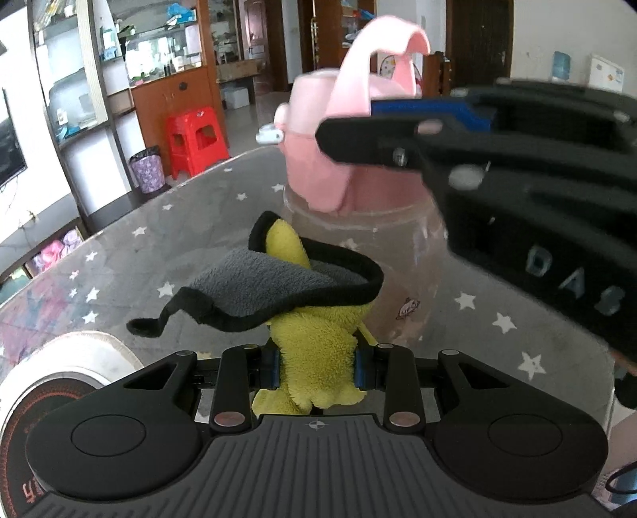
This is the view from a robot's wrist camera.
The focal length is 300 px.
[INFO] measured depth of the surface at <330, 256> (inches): 5
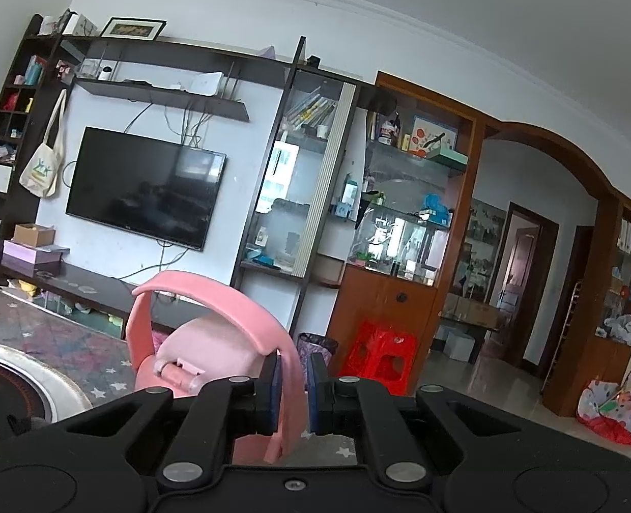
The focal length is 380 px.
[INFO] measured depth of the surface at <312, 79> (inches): 82
